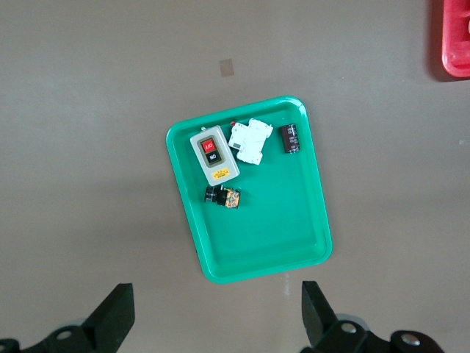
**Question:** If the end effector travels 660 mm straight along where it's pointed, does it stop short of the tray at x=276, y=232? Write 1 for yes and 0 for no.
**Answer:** 0

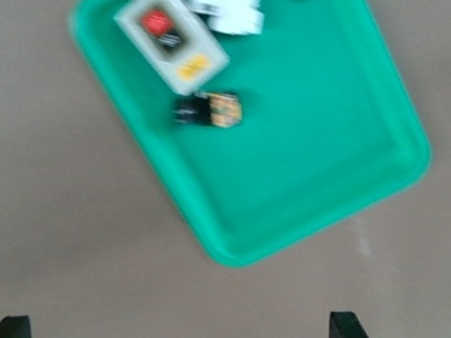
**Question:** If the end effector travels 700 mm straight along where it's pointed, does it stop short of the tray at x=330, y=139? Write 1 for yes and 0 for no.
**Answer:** 0

